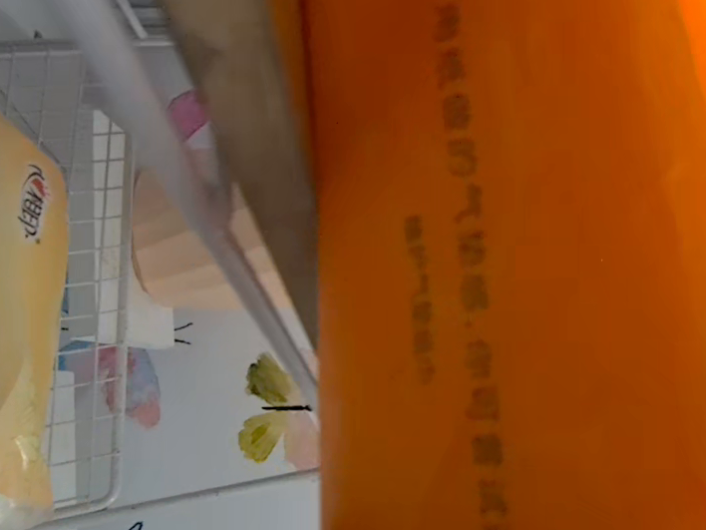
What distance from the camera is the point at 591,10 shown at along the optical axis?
63 millimetres

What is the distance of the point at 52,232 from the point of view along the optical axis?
30.7cm

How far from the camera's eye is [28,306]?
0.909ft

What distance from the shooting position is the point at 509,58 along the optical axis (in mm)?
68

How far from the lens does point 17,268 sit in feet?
0.913

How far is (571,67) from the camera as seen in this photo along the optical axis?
0.064m
